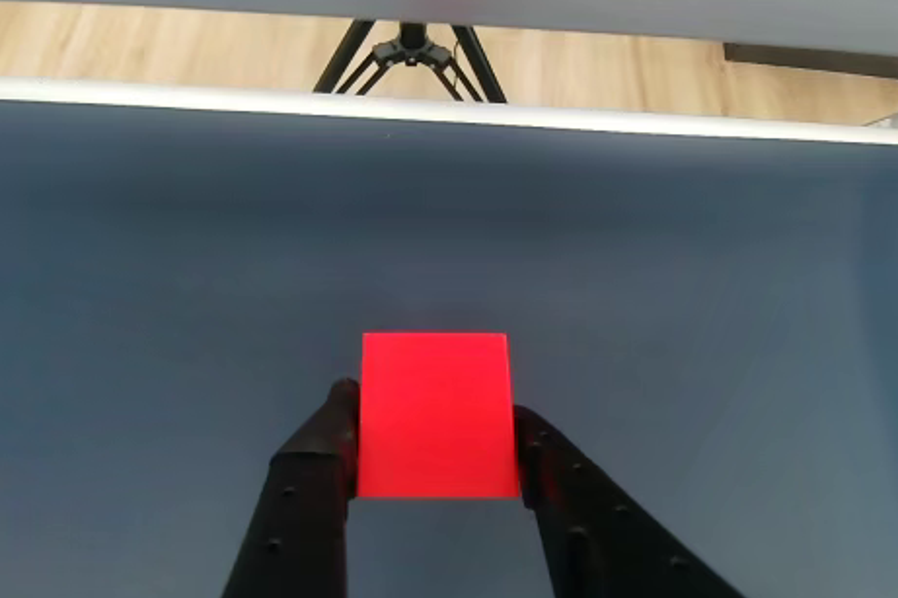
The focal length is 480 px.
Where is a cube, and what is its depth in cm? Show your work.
Location: (435, 415)
Edges: (359, 414), (513, 414)
Size in pixels = 513 - 359 = 154 px
Physical size ≈ 3.7 cm
Depth = focal length · physical size / size in pixels = 480 · 3.7 / 154 = 11.5 cm
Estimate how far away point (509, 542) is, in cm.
15.1
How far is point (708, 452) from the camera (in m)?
0.160
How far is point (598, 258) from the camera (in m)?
0.172
